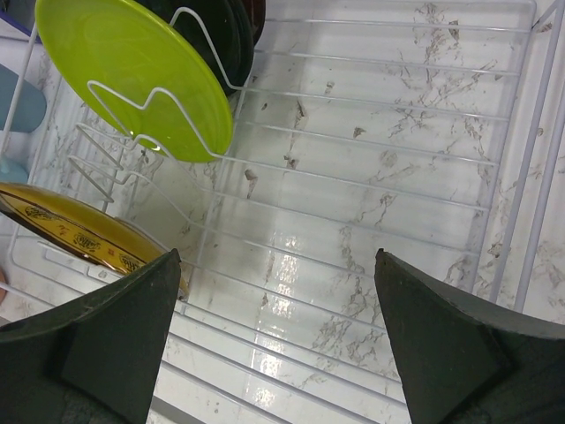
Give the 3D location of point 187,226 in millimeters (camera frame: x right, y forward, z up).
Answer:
(-83, 308, -12)

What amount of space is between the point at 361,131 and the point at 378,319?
14.0 cm

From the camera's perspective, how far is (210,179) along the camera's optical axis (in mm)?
306

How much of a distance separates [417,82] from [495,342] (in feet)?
0.765

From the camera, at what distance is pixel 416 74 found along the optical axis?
0.843 feet

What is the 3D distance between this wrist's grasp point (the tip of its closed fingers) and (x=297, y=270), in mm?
124

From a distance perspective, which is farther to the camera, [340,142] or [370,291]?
[340,142]

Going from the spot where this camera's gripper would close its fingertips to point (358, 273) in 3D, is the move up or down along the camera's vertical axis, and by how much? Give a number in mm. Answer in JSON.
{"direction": "down", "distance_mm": 23}

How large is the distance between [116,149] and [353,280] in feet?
0.871

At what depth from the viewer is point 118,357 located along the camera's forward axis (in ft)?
0.306

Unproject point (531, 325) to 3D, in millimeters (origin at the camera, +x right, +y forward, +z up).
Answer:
(53, 72, -24)

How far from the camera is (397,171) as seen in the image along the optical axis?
0.253 m

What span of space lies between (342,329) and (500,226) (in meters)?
0.129

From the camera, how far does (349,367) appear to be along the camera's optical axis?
0.813 ft

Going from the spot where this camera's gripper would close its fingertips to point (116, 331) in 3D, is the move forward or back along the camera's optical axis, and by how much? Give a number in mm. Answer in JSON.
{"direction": "back", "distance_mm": 57}

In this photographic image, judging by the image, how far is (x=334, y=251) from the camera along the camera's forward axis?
262 mm

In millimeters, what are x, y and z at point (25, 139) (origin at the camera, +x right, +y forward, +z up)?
(-298, 397, 86)

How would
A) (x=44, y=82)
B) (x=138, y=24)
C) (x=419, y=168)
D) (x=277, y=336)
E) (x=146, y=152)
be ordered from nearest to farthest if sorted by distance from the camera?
1. (x=138, y=24)
2. (x=419, y=168)
3. (x=277, y=336)
4. (x=146, y=152)
5. (x=44, y=82)

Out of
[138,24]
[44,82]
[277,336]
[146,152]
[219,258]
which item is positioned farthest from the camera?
[44,82]

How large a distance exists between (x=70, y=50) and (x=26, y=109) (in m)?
0.178

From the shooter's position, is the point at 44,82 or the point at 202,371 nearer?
the point at 202,371

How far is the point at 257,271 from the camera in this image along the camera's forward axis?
0.921 ft

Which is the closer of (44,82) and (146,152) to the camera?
(146,152)

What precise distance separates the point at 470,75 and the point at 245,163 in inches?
7.17

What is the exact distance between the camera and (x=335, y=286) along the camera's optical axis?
10.15 inches

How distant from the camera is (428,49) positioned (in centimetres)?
25.6

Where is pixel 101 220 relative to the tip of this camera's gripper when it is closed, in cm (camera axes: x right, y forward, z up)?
(-9.8, 4.3, 1.6)
